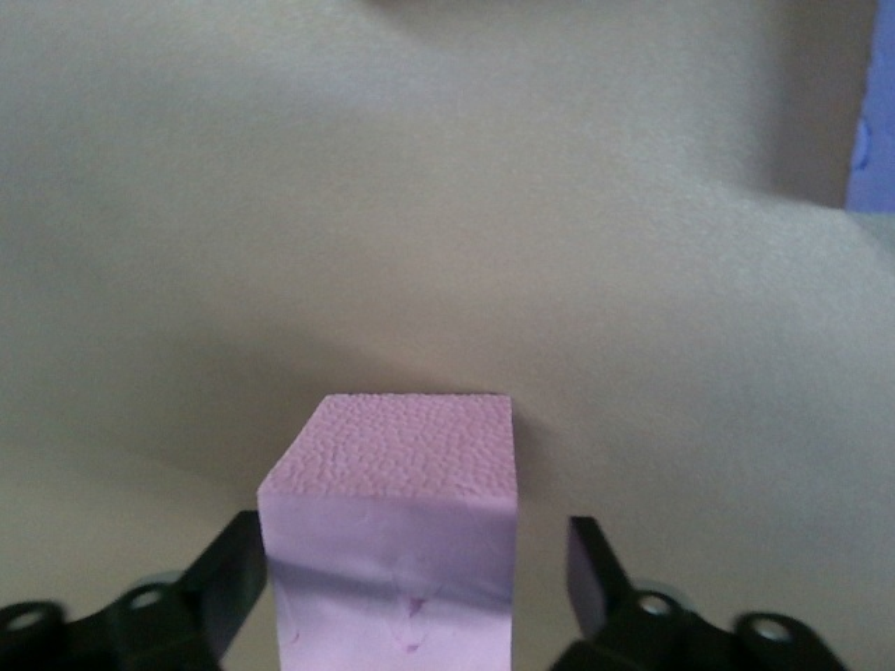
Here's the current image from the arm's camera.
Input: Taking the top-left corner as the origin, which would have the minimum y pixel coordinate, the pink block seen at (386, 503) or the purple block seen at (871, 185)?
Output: The purple block.
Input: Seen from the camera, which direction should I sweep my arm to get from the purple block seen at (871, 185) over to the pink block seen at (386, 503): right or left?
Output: Left.
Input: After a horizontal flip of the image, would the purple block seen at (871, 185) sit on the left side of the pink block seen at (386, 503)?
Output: Yes.
